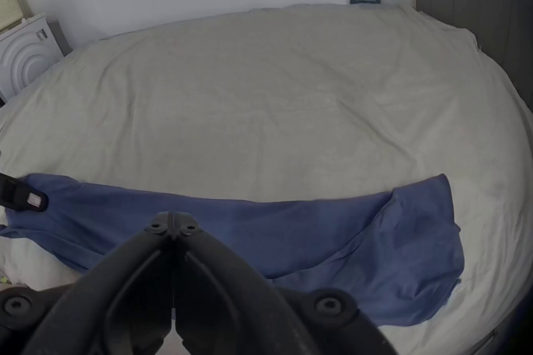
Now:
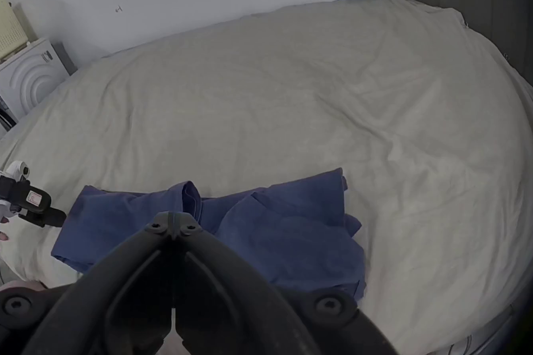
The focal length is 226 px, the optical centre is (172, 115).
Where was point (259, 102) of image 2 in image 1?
[278, 102]
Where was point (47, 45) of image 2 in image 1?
[42, 23]
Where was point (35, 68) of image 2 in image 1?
[28, 46]
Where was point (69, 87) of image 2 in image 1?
[63, 69]
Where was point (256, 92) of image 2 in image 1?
[274, 91]
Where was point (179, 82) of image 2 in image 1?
[186, 72]
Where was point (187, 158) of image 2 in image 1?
[199, 158]
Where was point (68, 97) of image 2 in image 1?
[62, 79]
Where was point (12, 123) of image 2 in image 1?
[0, 103]
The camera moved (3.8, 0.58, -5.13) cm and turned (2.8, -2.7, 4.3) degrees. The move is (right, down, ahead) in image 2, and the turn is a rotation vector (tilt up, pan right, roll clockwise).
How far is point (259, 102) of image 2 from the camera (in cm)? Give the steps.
Same point in image 1: (278, 102)
Lens distortion: too large to triangulate
Depth by eye ≈ 43.4 cm
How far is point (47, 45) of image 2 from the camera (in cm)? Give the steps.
Same point in image 1: (42, 23)
Lens distortion: too large to triangulate
Depth by eye ≈ 141.3 cm
